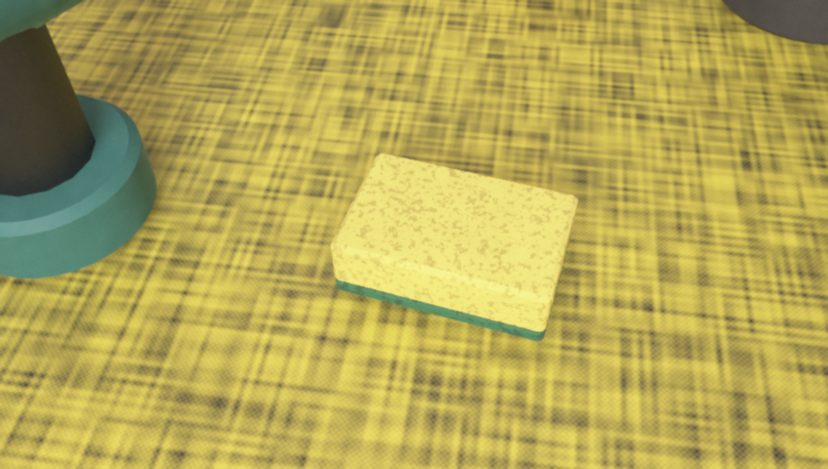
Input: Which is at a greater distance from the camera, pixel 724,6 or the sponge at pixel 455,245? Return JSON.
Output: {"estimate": "pixel 724,6"}
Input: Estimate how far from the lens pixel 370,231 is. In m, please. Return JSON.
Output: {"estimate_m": 0.320}
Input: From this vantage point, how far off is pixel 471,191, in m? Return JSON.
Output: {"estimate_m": 0.333}
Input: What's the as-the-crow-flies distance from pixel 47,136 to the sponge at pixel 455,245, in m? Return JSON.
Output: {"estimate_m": 0.164}
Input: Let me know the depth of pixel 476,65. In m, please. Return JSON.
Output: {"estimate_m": 0.433}
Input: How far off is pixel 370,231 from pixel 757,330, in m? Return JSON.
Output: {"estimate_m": 0.159}
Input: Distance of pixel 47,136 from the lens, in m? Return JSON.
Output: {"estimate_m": 0.314}
